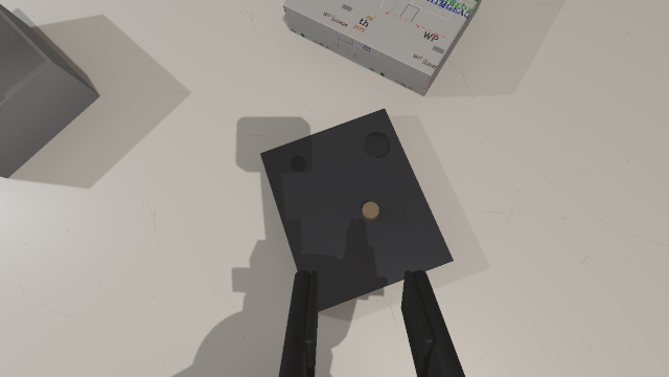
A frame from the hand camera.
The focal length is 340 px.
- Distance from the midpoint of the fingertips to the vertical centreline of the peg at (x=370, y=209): 5.0cm
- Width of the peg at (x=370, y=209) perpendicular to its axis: 1.1cm
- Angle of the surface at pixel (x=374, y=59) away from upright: 0°
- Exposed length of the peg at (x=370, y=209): 0.8cm
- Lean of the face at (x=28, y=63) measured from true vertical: 90°
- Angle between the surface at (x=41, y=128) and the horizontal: 90°
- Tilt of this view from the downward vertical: 16°
